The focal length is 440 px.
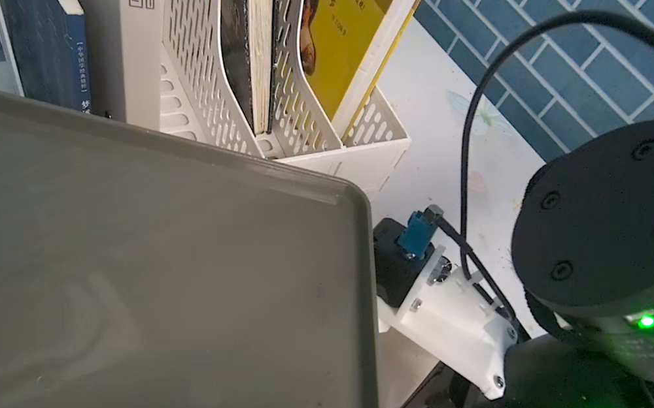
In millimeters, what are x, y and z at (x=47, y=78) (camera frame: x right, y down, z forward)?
(-197, -80, 317)

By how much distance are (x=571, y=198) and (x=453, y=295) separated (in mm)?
83

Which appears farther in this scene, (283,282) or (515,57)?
(515,57)

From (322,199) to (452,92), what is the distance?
0.57 meters

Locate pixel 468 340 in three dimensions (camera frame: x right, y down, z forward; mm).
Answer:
(68, 63, 209)

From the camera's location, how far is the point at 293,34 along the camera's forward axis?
1.514 feet

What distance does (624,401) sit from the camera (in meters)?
0.17

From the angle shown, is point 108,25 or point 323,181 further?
point 108,25

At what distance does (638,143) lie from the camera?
13.7 cm

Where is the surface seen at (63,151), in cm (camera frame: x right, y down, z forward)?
(-9.8, -1.7, 16.3)

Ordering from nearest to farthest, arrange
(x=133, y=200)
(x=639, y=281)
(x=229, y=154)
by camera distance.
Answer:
1. (x=639, y=281)
2. (x=133, y=200)
3. (x=229, y=154)

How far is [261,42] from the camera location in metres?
0.42

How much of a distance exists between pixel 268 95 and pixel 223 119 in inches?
2.50

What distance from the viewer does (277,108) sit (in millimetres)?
507

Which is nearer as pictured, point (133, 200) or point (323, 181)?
point (133, 200)

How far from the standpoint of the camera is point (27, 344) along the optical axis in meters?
0.12

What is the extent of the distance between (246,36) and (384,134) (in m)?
0.17

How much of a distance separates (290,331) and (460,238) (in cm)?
10.2

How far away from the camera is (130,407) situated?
118mm

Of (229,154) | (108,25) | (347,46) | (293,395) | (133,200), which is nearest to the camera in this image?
(293,395)

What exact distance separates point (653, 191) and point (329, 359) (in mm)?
106

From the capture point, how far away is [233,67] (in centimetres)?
48.0

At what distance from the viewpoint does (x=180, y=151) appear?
0.18 metres
